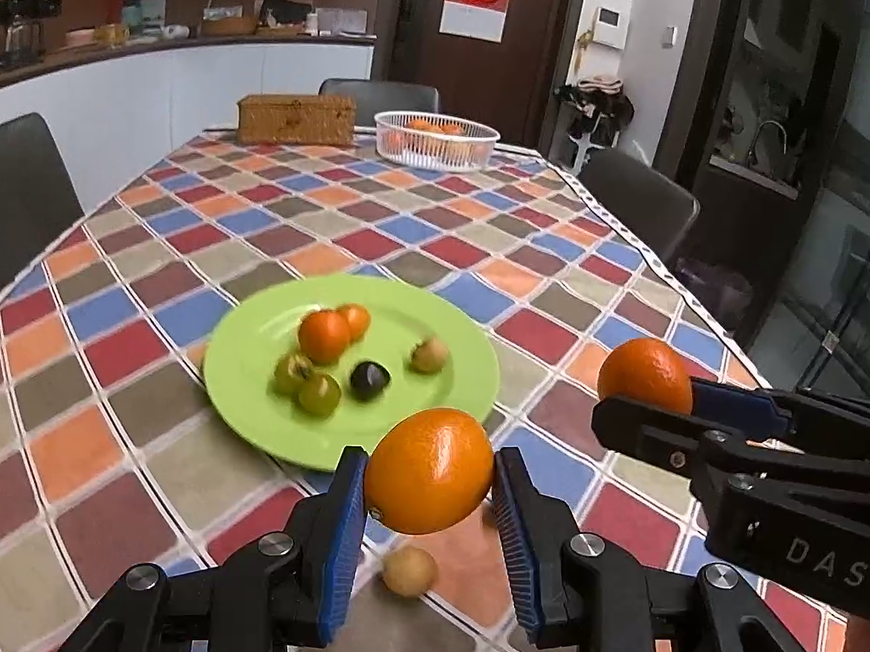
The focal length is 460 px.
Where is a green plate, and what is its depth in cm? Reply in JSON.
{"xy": [255, 333], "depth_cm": 34.6}
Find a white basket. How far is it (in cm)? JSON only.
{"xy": [417, 148], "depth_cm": 79.1}
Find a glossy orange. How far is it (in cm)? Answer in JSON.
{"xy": [429, 474], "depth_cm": 10.5}
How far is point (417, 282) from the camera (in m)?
0.472
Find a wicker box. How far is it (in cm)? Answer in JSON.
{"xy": [268, 118], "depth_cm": 83.6}
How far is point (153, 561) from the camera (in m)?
0.197
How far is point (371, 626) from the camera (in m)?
0.197
